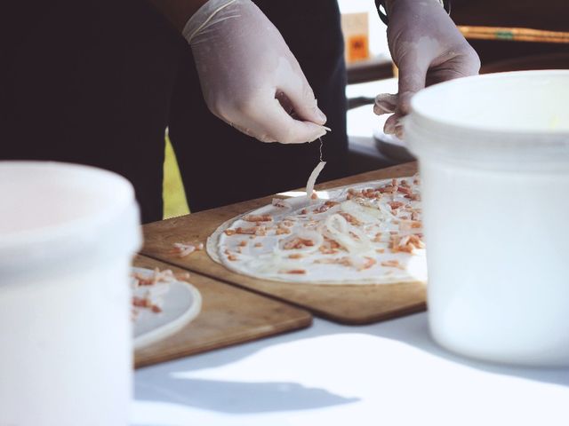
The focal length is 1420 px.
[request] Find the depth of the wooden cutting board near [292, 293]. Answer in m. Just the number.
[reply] 1.58
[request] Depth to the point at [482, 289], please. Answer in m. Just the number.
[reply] 1.35
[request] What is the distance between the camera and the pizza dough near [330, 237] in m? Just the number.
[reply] 1.76
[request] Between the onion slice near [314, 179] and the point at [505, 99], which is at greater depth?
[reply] onion slice near [314, 179]
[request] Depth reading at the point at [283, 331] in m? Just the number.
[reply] 1.48
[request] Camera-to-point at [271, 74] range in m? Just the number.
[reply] 1.82
